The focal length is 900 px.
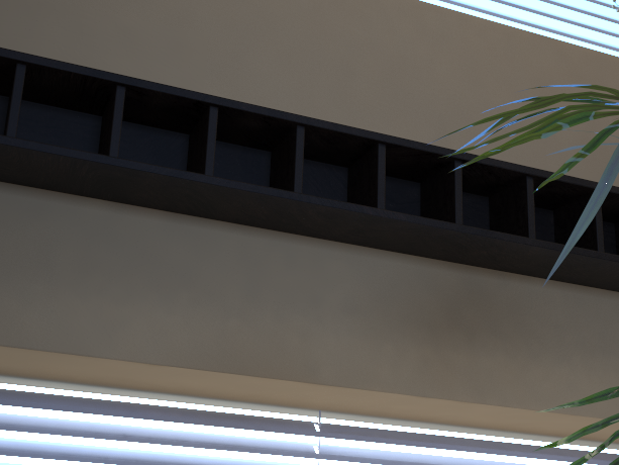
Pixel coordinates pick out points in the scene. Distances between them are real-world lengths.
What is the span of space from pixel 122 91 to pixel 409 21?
98 centimetres

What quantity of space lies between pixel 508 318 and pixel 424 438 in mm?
463

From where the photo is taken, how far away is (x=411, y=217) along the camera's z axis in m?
2.12

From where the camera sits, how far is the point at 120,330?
197cm

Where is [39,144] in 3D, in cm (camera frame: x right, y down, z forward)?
(-55, -18, 181)

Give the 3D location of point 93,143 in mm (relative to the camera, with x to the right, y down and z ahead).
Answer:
(-497, -205, 2050)

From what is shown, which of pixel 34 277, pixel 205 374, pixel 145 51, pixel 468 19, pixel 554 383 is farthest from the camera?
pixel 468 19

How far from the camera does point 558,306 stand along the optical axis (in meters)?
2.48

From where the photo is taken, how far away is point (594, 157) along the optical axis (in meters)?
2.70

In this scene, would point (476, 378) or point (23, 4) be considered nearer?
point (23, 4)

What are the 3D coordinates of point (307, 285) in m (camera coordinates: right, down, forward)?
(-0.01, 0.13, 2.19)

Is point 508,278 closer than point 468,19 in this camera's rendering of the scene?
Yes

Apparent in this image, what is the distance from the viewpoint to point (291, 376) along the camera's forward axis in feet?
6.89

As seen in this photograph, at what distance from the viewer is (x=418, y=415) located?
2.52 meters

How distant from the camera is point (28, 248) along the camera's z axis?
1.94 meters

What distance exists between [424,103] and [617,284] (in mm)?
730

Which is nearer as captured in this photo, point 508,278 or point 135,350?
point 135,350

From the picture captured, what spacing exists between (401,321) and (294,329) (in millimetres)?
296

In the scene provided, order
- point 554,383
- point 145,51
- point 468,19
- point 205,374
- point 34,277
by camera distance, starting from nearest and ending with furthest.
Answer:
point 34,277 → point 205,374 → point 145,51 → point 554,383 → point 468,19

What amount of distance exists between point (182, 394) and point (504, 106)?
1225mm

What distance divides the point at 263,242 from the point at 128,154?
384 mm

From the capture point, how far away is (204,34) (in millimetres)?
2292

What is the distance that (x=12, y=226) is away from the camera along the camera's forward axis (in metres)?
1.95
